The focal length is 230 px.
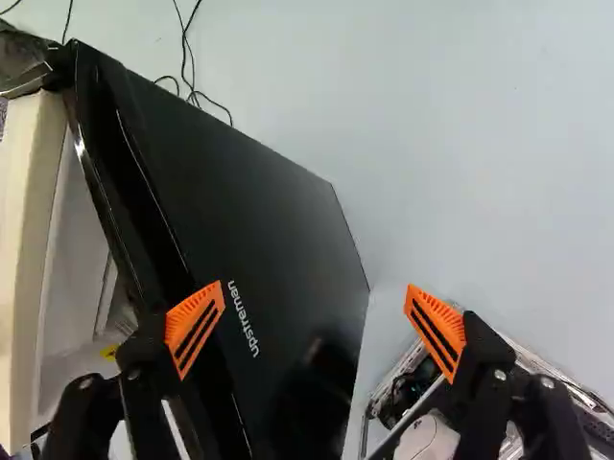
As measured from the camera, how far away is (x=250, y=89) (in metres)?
0.97

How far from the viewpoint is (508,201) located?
757 millimetres

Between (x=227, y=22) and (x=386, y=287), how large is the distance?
1309 millimetres

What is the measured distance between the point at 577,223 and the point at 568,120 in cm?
32.7

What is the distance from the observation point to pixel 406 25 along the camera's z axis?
0.79 m

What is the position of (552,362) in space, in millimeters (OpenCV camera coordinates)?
(807, 421, 758)

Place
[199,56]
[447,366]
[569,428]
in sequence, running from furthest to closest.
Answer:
[199,56]
[447,366]
[569,428]

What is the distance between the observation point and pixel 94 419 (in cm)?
9.2

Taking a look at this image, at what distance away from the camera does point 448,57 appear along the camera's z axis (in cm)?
76.2

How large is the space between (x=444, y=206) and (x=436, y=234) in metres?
0.10

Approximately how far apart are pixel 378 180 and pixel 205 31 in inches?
40.49

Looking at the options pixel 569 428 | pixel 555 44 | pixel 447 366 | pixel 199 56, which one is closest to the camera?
pixel 569 428

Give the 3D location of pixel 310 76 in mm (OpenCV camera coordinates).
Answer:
(-25, -648, 899)

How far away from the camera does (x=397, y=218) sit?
2.831ft

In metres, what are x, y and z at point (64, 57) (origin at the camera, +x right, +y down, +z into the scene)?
(-0.176, -0.128, 0.149)

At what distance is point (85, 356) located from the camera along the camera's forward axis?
362 mm

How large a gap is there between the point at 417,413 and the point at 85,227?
0.77 m

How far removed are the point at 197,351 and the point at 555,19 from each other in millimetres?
1236

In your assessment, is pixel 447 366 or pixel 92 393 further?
pixel 447 366

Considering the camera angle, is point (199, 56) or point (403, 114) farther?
point (199, 56)

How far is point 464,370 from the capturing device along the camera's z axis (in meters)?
0.11

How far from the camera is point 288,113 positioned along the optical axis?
0.94 meters

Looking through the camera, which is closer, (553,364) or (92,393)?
(92,393)
